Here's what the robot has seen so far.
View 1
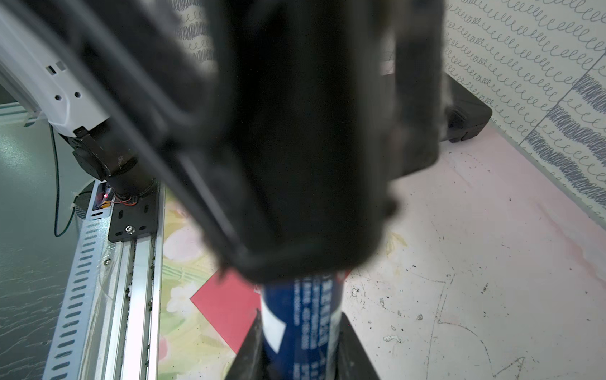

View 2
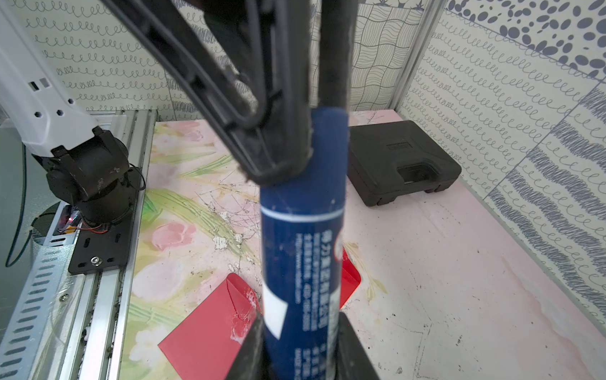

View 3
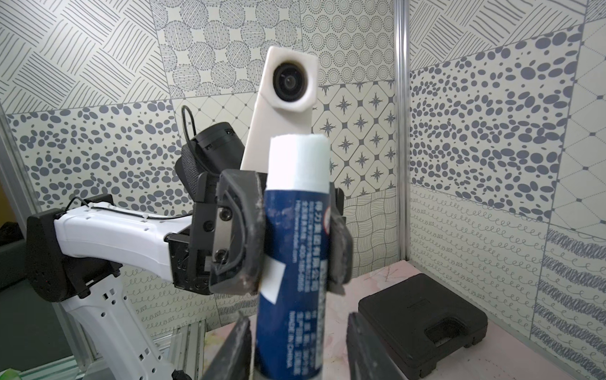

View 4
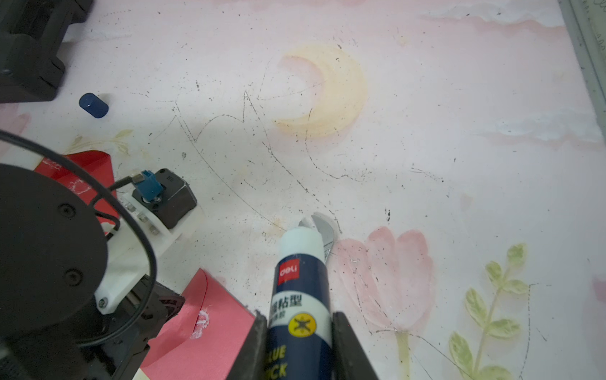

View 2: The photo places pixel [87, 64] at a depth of 50.2 centimetres.
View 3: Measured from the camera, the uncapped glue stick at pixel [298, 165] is 8.2 centimetres away.
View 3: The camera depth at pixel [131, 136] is 56.1 centimetres.
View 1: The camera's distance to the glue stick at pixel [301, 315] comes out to 6.3 centimetres.
